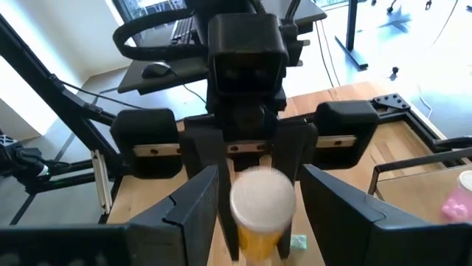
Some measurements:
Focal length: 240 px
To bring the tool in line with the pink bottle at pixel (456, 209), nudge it right.
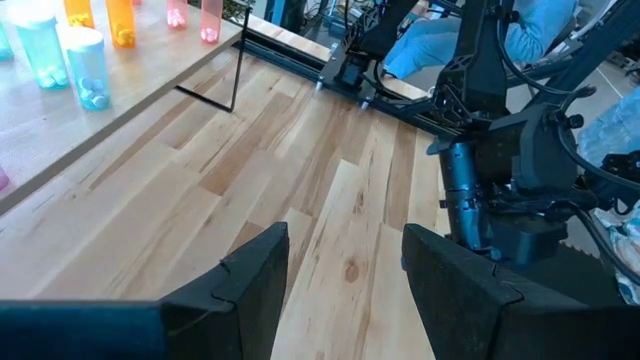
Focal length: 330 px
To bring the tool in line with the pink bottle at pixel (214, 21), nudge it left.
